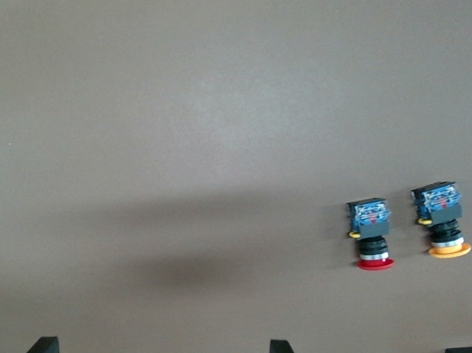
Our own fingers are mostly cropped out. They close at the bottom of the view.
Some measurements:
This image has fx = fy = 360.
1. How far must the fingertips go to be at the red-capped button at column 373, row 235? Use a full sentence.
The red-capped button at column 373, row 235 lies roughly 32 centimetres from the fingertips.
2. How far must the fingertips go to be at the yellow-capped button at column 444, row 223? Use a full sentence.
The yellow-capped button at column 444, row 223 lies roughly 37 centimetres from the fingertips.
